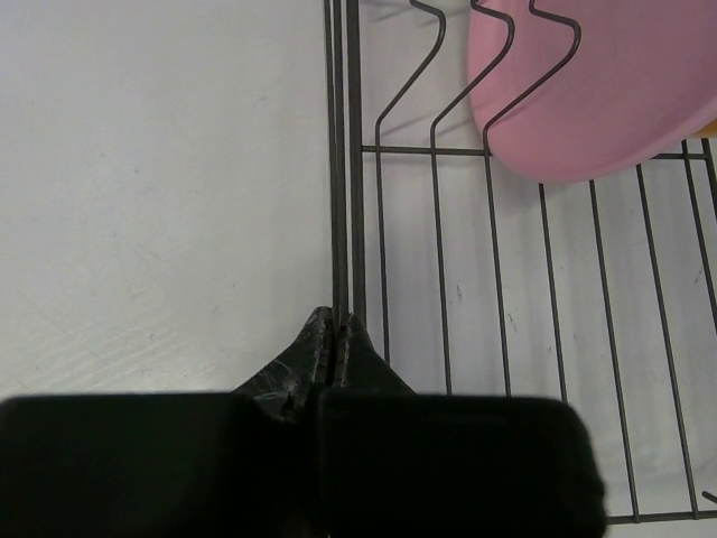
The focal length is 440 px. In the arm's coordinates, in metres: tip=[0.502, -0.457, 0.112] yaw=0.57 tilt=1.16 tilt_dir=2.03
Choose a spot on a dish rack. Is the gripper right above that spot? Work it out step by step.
Dish rack: at (494, 283)
Where the gripper would land: (307, 344)
Error right in the picture ≈ 0.105 m
Error up in the picture ≈ 0.038 m
Picture right, in the arm's axes = (cos(yaw), sin(yaw)) = (cos(0.57), sin(0.57)) = (0.842, 0.540)
Picture up, in the arm's axes = (-sin(yaw), cos(yaw)) = (-0.540, 0.842)
Move = error right × picture right + error up × picture up = 0.105 × (0.842, 0.540) + 0.038 × (-0.540, 0.842) = (0.068, 0.089) m
Target = tip + move = (0.502, -0.457) + (0.068, 0.089) = (0.570, -0.368) m
Length of the move = √(0.068² + 0.089²) = 0.112 m
Lined up (within 0.02 m)? 0.112 ≥ 0.02, so no
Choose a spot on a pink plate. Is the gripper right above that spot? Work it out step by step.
Pink plate: at (594, 100)
Where the gripper would land: (307, 344)
Error right in the picture ≈ 0.098 m
Error up in the picture ≈ 0.092 m
Picture right, in the arm's axes = (cos(yaw), sin(yaw)) = (cos(0.57), sin(0.57)) = (0.842, 0.540)
Picture up, in the arm's axes = (-sin(yaw), cos(yaw)) = (-0.540, 0.842)
Move = error right × picture right + error up × picture up = 0.098 × (0.842, 0.540) + 0.092 × (-0.540, 0.842) = (0.033, 0.130) m
Target = tip + move = (0.502, -0.457) + (0.033, 0.130) = (0.535, -0.327) m
Length of the move = √(0.033² + 0.130²) = 0.134 m
Lined up (within 0.02 m)? 0.134 ≥ 0.02, so no
